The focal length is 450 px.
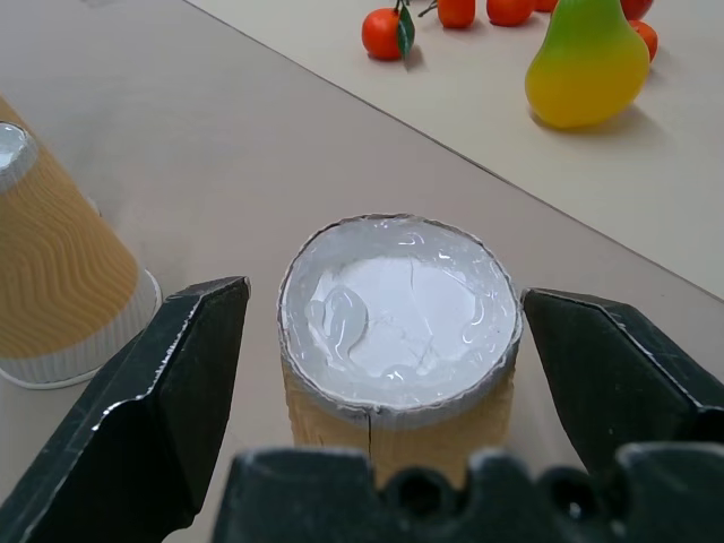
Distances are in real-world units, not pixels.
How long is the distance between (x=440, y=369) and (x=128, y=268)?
16.3 centimetres

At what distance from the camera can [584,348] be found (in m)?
0.080

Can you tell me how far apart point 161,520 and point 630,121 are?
346 mm

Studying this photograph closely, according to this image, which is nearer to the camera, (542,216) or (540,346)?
(540,346)

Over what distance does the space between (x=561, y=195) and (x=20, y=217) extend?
10.06 inches

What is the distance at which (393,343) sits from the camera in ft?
0.314

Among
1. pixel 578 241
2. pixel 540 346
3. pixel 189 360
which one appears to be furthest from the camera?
pixel 578 241

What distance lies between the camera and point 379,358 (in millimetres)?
93

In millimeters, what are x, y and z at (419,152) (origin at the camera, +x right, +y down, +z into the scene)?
(41, -78, 298)

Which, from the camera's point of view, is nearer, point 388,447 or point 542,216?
point 388,447

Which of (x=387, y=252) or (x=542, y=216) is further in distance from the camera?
(x=542, y=216)

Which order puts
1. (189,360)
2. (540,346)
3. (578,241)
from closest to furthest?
(189,360), (540,346), (578,241)

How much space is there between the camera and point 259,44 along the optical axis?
1.438 ft

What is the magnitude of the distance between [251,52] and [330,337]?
410mm

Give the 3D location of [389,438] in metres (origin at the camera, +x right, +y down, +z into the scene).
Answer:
(0.006, 0.033, 0.088)

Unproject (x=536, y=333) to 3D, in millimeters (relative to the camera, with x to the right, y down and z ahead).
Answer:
(41, 14, 102)

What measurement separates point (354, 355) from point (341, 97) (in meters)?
0.308

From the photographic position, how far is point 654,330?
0.070m

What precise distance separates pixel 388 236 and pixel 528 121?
9.55 inches

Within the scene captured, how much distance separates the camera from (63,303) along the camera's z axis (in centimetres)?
16.8

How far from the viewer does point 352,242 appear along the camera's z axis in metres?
0.116

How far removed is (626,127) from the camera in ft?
0.971

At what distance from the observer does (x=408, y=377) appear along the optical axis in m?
0.089
